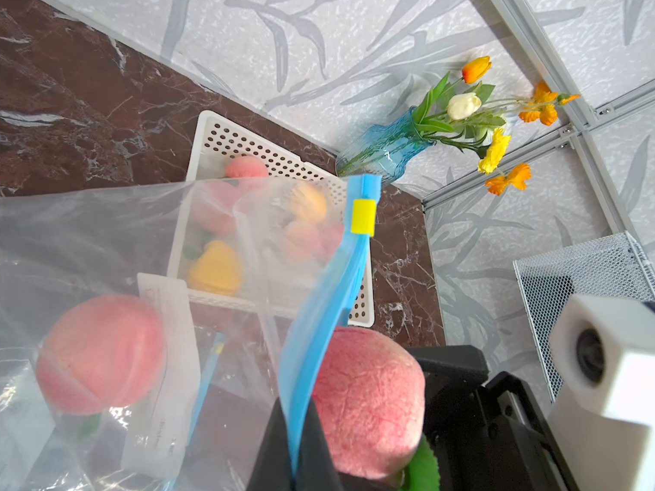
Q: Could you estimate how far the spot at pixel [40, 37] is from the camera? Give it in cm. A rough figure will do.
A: About 36 cm from the camera.
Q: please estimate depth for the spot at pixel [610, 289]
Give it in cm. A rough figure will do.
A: Estimated at 64 cm.
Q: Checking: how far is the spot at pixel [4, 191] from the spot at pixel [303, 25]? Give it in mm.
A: Around 480 mm.
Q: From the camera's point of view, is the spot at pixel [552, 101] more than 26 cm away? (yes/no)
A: Yes.
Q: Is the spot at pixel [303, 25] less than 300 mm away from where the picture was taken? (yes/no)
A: No.
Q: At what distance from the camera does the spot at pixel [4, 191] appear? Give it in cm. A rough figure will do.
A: Around 29 cm.
